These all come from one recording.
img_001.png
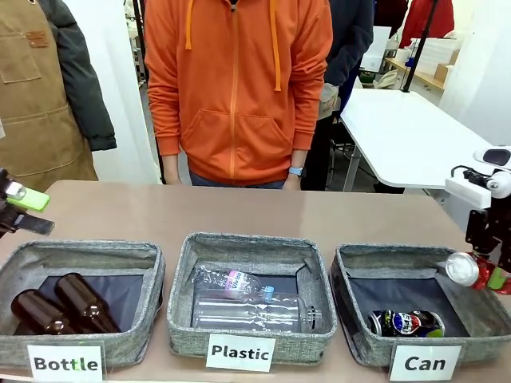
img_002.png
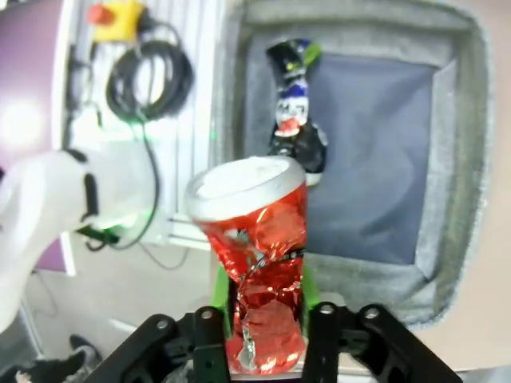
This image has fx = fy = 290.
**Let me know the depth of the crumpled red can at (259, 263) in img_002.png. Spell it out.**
one hundred twenty millimetres

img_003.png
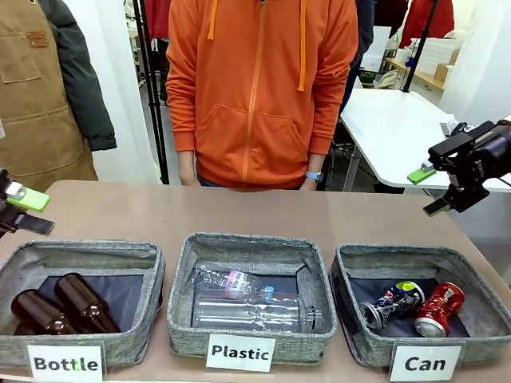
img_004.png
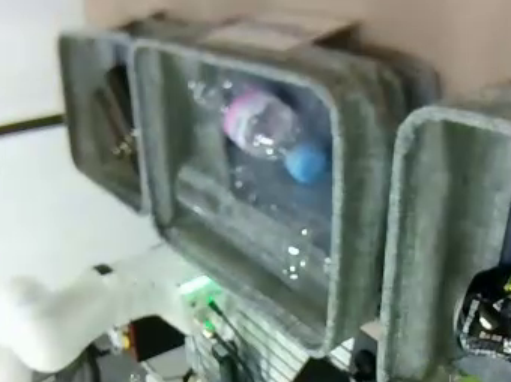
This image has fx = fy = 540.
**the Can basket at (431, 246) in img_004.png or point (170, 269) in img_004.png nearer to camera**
the Can basket at (431, 246) in img_004.png

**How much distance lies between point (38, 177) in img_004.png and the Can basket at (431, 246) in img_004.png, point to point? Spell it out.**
one thousand two hundred thirty-three millimetres

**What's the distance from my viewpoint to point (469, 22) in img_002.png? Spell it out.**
one hundred fifty-four millimetres

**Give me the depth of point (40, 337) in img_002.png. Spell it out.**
one thousand eight hundred twelve millimetres

